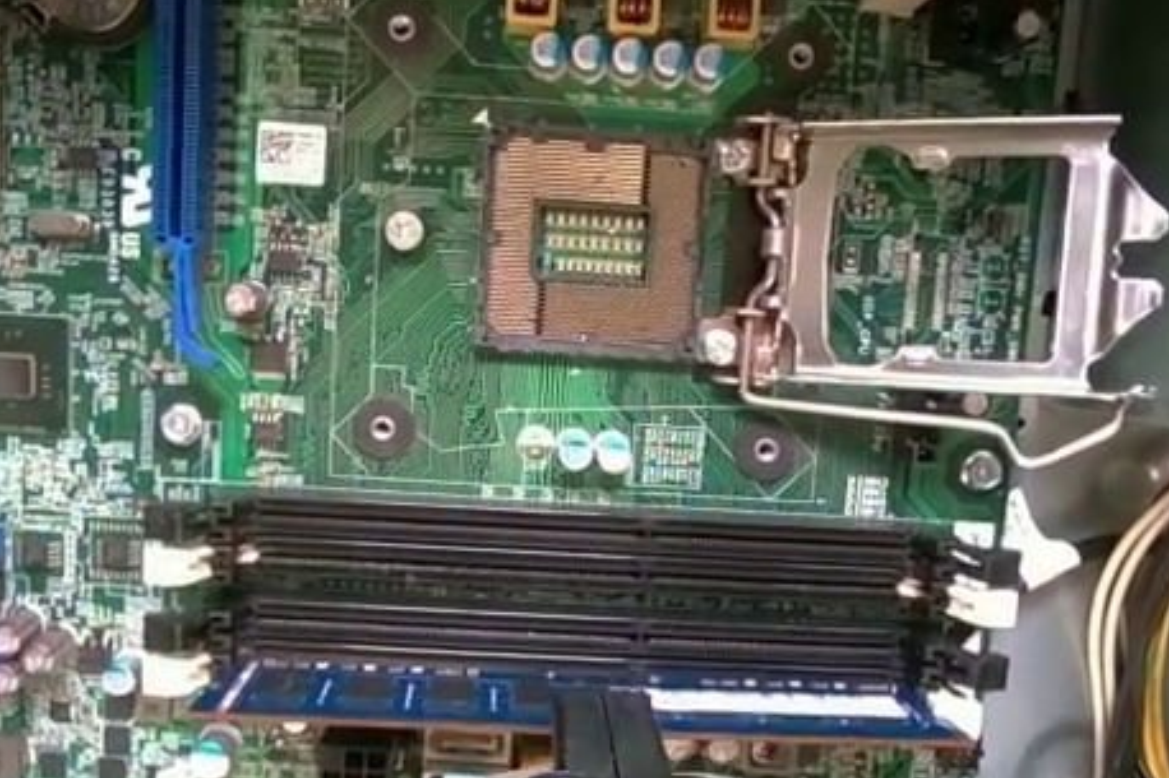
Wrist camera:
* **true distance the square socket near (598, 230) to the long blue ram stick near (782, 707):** 9.5 cm.
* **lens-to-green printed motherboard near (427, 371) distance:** 19.6 cm.
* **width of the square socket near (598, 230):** 4.0 cm.
